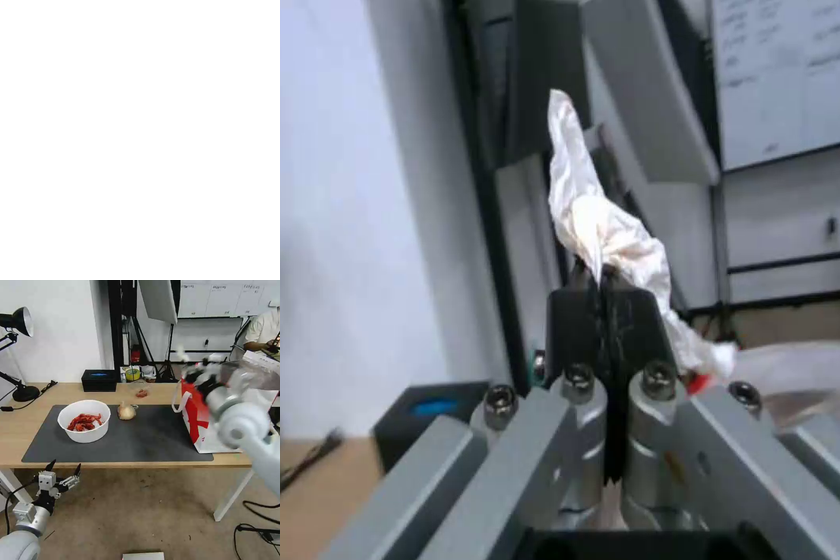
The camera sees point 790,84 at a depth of 2.32 m.
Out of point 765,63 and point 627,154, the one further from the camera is point 627,154.
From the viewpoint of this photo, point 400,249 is 0.76 m away.
